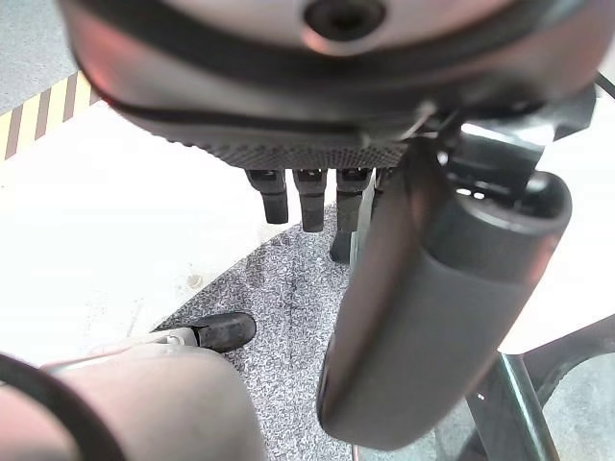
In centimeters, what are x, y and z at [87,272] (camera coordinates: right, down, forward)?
(-43.2, 5.5, 53.6)

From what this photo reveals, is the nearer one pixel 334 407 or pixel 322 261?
pixel 334 407

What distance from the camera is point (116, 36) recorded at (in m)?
0.050

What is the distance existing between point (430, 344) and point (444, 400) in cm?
2.1

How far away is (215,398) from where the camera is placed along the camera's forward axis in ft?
0.537

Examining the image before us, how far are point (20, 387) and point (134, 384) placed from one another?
0.043 metres

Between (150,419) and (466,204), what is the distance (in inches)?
6.07

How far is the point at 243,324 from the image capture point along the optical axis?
55.3 cm

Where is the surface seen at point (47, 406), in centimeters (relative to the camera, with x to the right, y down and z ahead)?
(-11.5, 6.8, 11.9)

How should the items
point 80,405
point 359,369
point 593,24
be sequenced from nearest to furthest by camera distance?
point 593,24
point 359,369
point 80,405

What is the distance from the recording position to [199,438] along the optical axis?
0.140 m

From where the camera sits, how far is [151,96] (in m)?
0.061

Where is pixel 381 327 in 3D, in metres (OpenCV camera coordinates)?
(0.014, 0.020, 0.069)

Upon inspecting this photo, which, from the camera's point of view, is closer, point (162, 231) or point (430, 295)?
point (430, 295)

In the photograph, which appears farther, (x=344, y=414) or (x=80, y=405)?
(x=80, y=405)

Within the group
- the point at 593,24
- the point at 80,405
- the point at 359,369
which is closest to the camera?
the point at 593,24

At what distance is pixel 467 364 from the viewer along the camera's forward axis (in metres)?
0.068

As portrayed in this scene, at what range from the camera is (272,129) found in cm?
6.7

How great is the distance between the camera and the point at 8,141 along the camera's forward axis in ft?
1.795

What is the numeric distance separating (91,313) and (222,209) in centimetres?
29.7

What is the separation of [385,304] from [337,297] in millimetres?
573

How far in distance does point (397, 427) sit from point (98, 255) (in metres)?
0.637

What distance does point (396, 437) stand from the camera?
0.089m
